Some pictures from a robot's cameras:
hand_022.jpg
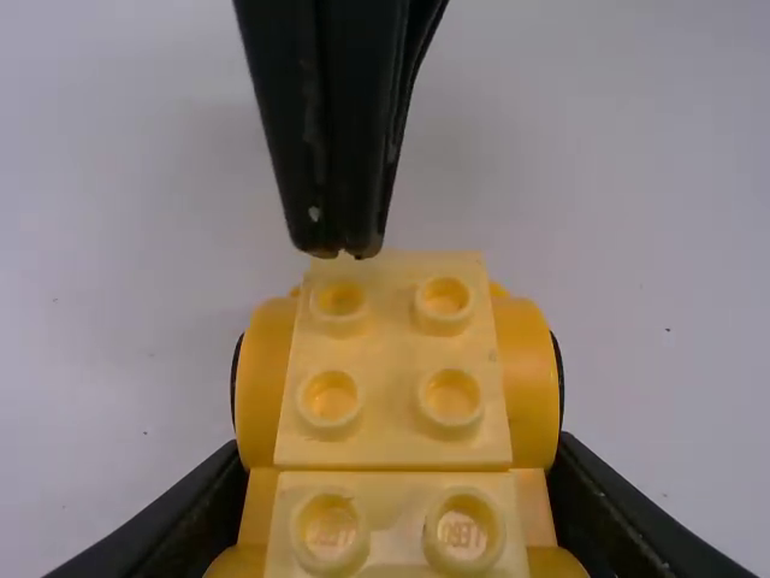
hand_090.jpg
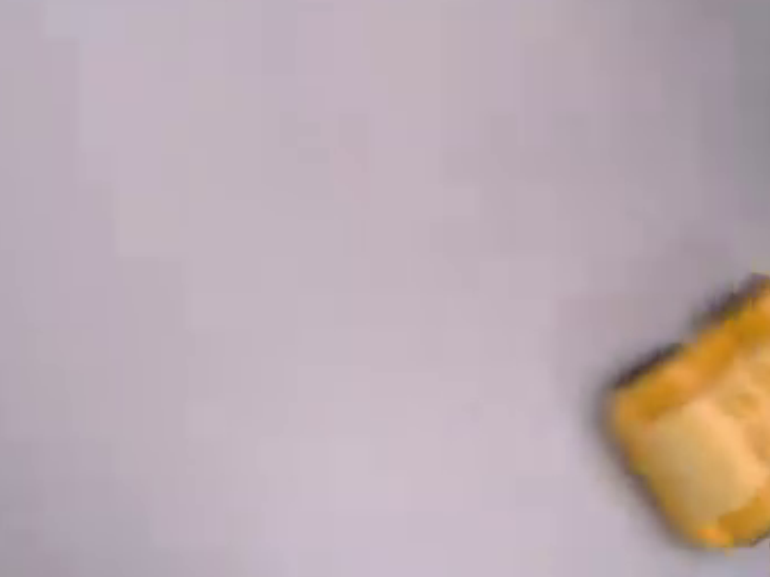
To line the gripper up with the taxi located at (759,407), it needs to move 125 mm to the right.
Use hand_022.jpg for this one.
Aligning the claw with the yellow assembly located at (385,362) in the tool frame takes 2 mm to the left and 32 mm up.
